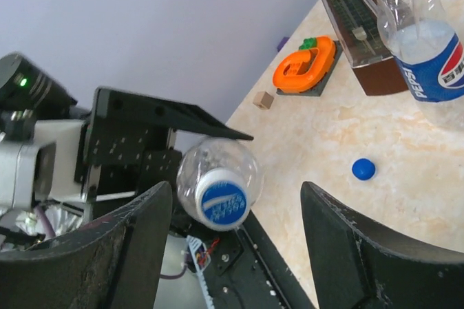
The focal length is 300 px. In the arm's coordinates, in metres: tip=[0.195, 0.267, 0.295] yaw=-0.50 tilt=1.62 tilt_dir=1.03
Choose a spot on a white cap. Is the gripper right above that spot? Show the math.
White cap: at (223, 206)
Going straight down, the gripper lands at: (430, 307)
Offset right in the image ≈ -0.017 m
Offset up in the image ≈ -0.001 m
Image right, in the arm's axes = (cos(yaw), sin(yaw)) = (cos(-0.50), sin(-0.50)) = (0.878, -0.479)
Image up, in the arm's axes = (-sin(yaw), cos(yaw)) = (0.479, 0.878)
Move = offset right × image right + offset up × image up = -0.017 × (0.878, -0.479) + (-0.001) × (0.479, 0.878) = (-0.015, 0.007) m
New position = tip + move = (0.195, 0.267) + (-0.015, 0.007) = (0.180, 0.274) m
Distance to move = √((-0.015)² + 0.007²) = 0.017 m
Lined up (within 0.02 m)? 0.017 < 0.02, so yes
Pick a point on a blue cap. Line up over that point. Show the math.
Blue cap: at (363, 167)
Going straight down, the gripper lands at: (430, 307)
Offset right in the image ≈ -0.010 m
Offset up in the image ≈ 0.178 m
Image right, in the arm's axes = (cos(yaw), sin(yaw)) = (cos(-0.50), sin(-0.50)) = (0.878, -0.479)
Image up, in the arm's axes = (-sin(yaw), cos(yaw)) = (0.479, 0.878)
Move = offset right × image right + offset up × image up = -0.010 × (0.878, -0.479) + 0.178 × (0.479, 0.878) = (0.076, 0.161) m
New position = tip + move = (0.195, 0.267) + (0.076, 0.161) = (0.271, 0.428) m
Distance to move = √(0.076² + 0.161²) = 0.178 m
Already lined up (within 0.02 m)? 0.178 ≥ 0.02, so no
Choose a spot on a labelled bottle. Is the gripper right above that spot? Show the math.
Labelled bottle: at (419, 37)
Going straight down, the gripper lands at: (430, 307)
Offset right in the image ≈ 0.116 m (as if seen from straight overhead; perspective puts the point's pixel left of the landing spot)
Offset up in the image ≈ 0.163 m
Image right, in the arm's axes = (cos(yaw), sin(yaw)) = (cos(-0.50), sin(-0.50)) = (0.878, -0.479)
Image up, in the arm's axes = (-sin(yaw), cos(yaw)) = (0.479, 0.878)
Move = offset right × image right + offset up × image up = 0.116 × (0.878, -0.479) + 0.163 × (0.479, 0.878) = (0.180, 0.088) m
New position = tip + move = (0.195, 0.267) + (0.180, 0.088) = (0.375, 0.355) m
Distance to move = √(0.180² + 0.088²) = 0.200 m
Lined up (within 0.02 m)? 0.200 ≥ 0.02, so no
